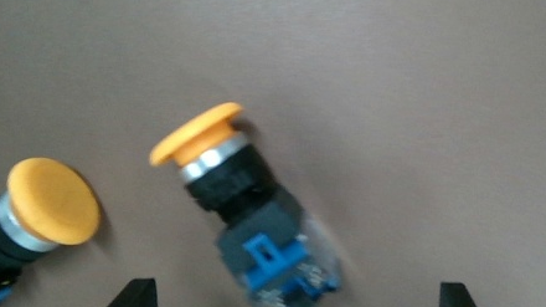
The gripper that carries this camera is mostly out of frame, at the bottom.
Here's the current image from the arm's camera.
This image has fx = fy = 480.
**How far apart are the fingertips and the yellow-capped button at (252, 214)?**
3.2 cm

